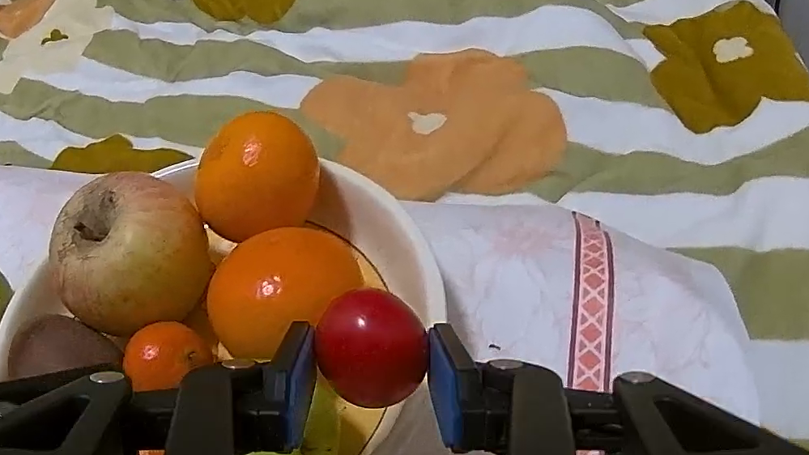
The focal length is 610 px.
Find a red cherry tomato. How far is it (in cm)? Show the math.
Pixel: (373, 348)
Edge pixels: (371, 288), (371, 407)
Apparent size = 407 − 288 = 119 px
Real size ≈ 2.7 cm
Distance = focal length × real size / apparent size = 610 × 2.7 / 119 = 13.8 cm
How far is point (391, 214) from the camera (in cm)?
25.4
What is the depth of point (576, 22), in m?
0.64
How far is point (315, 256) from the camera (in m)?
0.22
